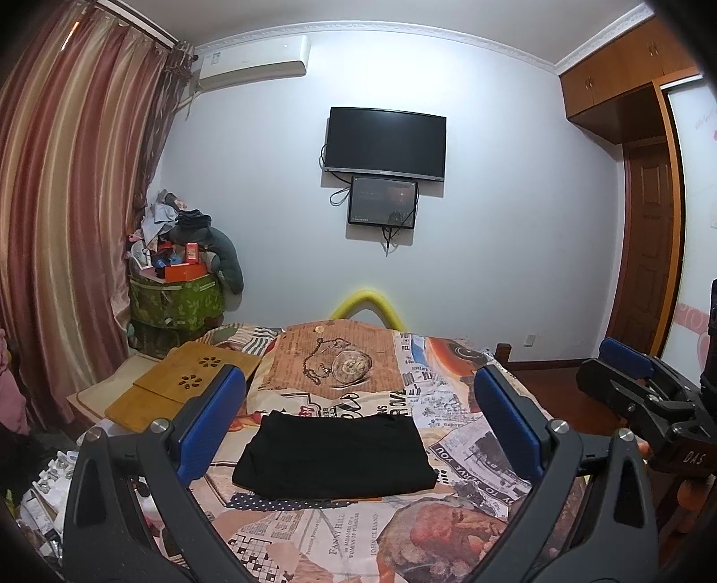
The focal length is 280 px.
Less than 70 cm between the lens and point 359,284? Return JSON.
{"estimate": false}
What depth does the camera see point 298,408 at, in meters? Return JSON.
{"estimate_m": 0.643}
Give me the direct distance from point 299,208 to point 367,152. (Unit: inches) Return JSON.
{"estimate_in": 21.2}
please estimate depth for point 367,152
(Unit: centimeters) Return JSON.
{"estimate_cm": 147.3}
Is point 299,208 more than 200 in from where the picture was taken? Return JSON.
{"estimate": false}
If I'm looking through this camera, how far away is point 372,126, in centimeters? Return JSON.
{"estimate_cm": 143.5}
